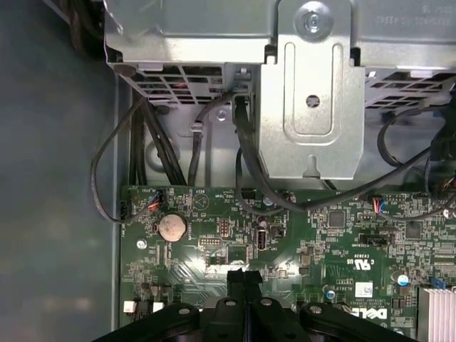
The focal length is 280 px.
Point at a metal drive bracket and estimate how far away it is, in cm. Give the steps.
Position in the image: (311, 96)
Edges: (261, 89), (363, 89)
Apparent size = 363 − 261 = 102 px
Actual size ≈ 4.8 cm
Depth = focal length × actual size / apparent size = 280 × 4.8 / 102 = 13.2 cm
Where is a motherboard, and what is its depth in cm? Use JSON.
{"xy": [338, 253], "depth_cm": 21.4}
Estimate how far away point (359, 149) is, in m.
0.130
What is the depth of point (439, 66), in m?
0.134
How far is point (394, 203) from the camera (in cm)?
21.3
